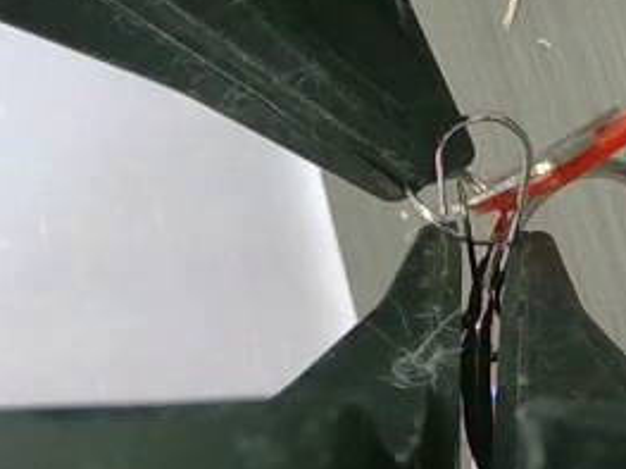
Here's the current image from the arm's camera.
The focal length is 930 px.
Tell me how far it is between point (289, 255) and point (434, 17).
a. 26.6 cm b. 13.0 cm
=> a
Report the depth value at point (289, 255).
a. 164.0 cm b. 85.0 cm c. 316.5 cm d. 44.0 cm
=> b
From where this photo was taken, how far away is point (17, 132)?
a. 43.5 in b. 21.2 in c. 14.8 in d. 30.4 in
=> d
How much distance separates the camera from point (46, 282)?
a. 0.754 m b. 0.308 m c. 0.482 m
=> a
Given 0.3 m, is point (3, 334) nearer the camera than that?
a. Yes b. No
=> b
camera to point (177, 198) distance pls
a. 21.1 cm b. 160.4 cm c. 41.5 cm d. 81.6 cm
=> d
